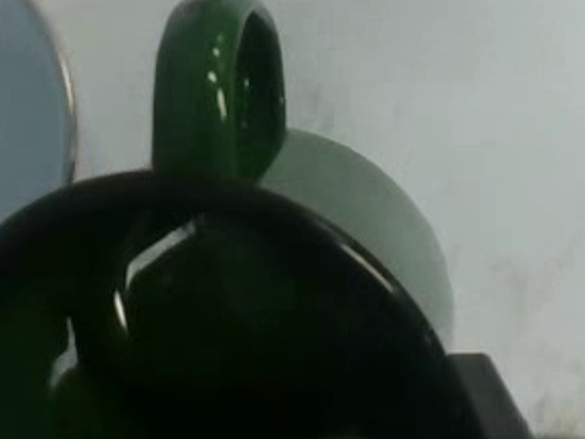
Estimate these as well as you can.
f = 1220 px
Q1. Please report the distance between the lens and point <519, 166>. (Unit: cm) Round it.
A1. approximately 36 cm

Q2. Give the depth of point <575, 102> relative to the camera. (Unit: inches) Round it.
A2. approximately 14 in

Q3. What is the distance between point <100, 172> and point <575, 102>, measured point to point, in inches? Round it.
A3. approximately 6 in

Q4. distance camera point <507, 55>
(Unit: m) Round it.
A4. approximately 0.36 m

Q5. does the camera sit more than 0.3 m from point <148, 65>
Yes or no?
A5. yes

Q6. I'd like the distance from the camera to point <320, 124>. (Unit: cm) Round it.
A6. approximately 36 cm

